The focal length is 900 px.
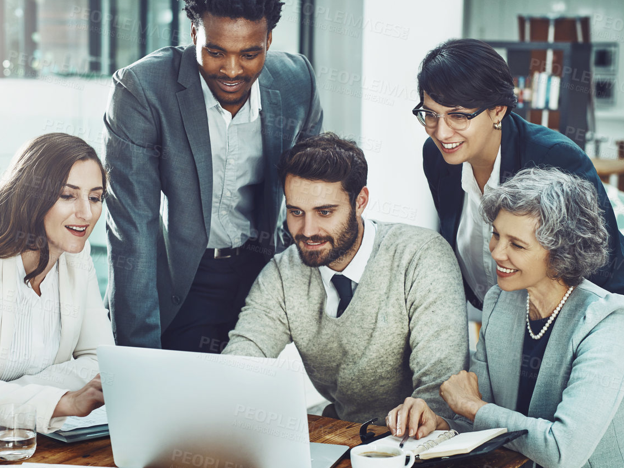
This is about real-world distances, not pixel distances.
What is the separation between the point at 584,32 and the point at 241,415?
25.3 ft

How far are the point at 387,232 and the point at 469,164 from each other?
257 mm

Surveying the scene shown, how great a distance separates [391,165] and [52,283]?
2.97 m

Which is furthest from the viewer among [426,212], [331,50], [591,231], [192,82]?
[331,50]

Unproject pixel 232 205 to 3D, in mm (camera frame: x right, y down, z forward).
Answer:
(-212, -75, 2400)

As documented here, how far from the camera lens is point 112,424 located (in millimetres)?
1484

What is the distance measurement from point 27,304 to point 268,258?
2.48 ft

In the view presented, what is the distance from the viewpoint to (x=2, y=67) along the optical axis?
7.00 metres

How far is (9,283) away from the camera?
1.92 metres

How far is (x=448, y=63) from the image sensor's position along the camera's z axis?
2016 millimetres

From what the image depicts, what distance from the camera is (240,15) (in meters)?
2.09

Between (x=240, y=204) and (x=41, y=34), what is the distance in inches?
212

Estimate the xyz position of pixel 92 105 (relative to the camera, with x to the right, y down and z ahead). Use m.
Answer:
(-1.09, -0.64, 4.48)

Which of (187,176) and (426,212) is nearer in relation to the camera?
(187,176)

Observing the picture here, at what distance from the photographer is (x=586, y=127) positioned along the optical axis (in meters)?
6.22

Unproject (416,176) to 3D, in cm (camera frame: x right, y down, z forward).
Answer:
(55, -30, 479)

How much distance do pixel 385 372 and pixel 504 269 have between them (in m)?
0.42

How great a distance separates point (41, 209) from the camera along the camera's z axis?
1993 mm

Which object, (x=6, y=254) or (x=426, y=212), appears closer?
(x=6, y=254)

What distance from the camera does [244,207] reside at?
2.43 meters

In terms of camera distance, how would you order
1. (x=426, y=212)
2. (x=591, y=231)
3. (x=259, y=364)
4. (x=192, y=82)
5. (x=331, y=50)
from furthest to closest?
(x=331, y=50) → (x=426, y=212) → (x=192, y=82) → (x=591, y=231) → (x=259, y=364)

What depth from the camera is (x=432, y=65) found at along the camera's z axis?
204 cm

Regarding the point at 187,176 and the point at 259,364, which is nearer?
the point at 259,364
